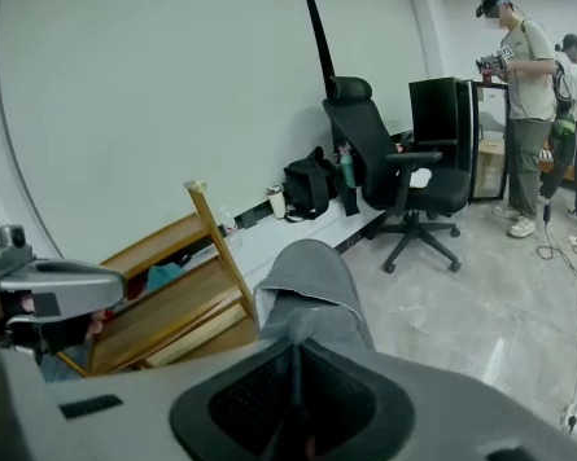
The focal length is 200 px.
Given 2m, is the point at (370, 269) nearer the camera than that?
Yes.
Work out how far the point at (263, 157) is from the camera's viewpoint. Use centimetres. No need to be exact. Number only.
108
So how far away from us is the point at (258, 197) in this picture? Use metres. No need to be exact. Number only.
1.12
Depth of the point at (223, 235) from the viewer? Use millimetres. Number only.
1000
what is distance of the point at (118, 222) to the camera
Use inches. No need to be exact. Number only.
29
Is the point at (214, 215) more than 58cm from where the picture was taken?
Yes.
